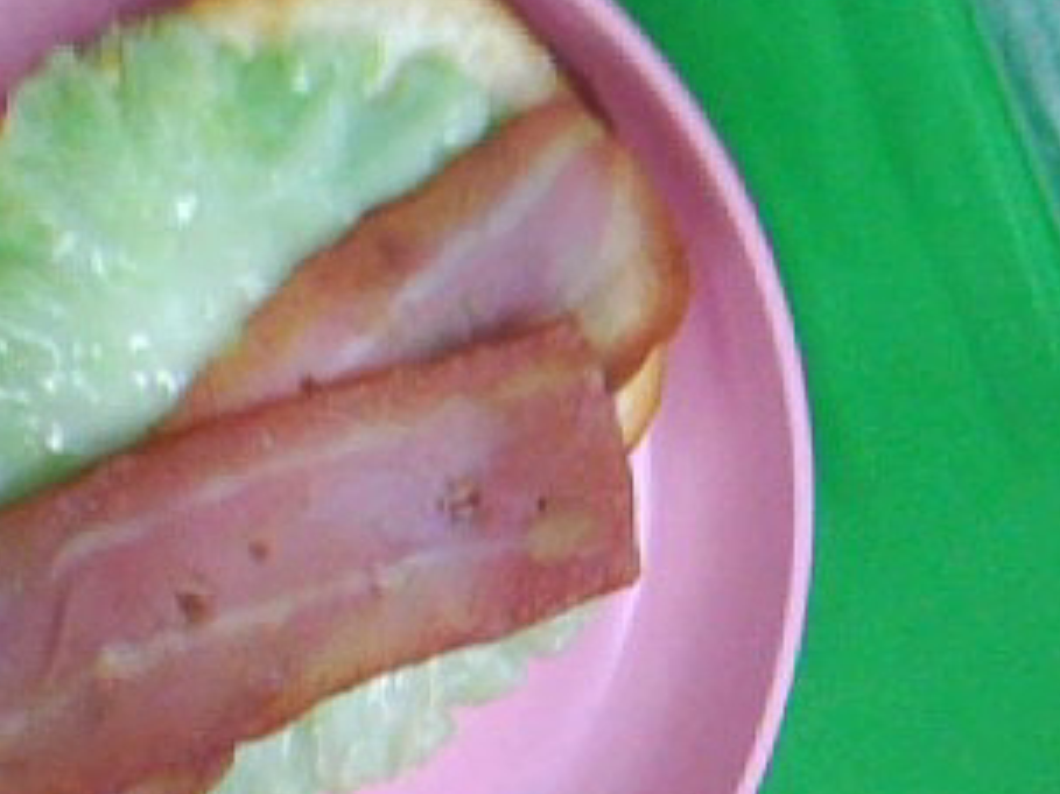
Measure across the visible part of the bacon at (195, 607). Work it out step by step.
Actual size ≈ 4.5 cm
Edges: (138, 448), (244, 741)
Size in the image = √((244 - 138)² + (741 - 448)²) = 312 px
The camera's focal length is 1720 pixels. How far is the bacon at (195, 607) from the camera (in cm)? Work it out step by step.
Depth = focal length × actual size / size in the image = 1720 × 4.5 / 312 = 24.8 cm
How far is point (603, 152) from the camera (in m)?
0.27
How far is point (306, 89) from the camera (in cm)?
25.6
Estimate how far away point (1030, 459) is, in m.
0.33
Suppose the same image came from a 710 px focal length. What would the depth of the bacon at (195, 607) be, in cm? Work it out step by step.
Depth = focal length × actual size / size in the image = 710 × 4.5 / 312 = 10.2 cm
